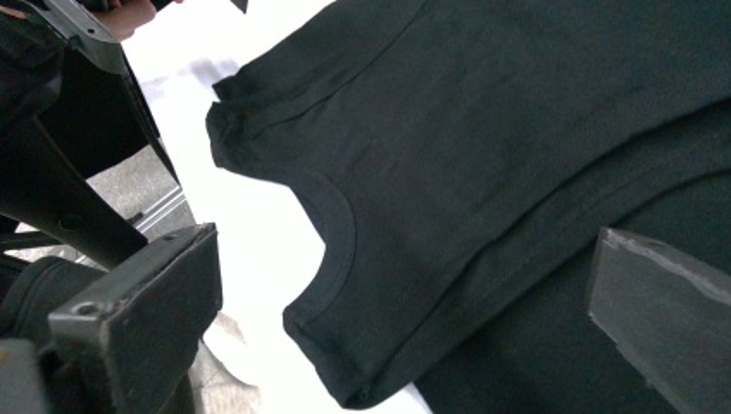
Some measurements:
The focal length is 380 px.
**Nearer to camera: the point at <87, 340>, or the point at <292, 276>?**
The point at <87, 340> sits closer.

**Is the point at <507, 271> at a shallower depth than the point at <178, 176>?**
Yes

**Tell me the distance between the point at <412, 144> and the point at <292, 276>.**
About 101 mm apart.

